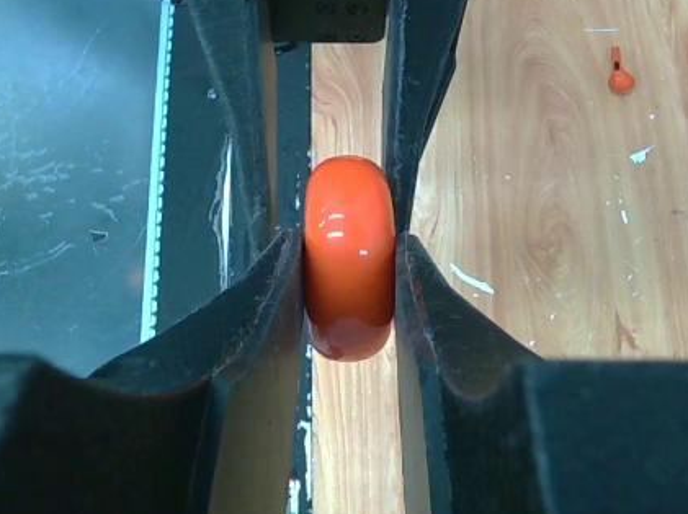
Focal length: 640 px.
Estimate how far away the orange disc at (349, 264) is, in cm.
14.6
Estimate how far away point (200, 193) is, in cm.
47.5
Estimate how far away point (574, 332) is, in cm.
39.8
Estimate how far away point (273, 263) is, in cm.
12.2
